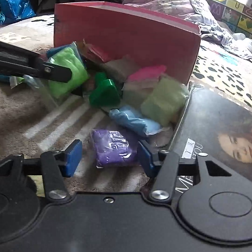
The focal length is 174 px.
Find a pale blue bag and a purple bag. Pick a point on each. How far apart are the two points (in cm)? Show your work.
Pale blue bag: at (134, 120), depth ≈ 15.9 cm
Purple bag: at (113, 147), depth ≈ 13.5 cm
Gap in the image plane ≈ 2.8 cm
Depth gap = 15.9 - 13.5 = 2.4 cm
Distance = √(gap in the image plane² + depth gap²) = √(2.8² + 2.4²) = 3.7 cm
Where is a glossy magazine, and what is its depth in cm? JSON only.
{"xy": [236, 140], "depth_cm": 16.1}
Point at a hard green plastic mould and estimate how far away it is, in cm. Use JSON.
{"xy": [104, 93], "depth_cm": 21.2}
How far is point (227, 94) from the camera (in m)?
0.32
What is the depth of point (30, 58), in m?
0.13
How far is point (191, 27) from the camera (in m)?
0.37
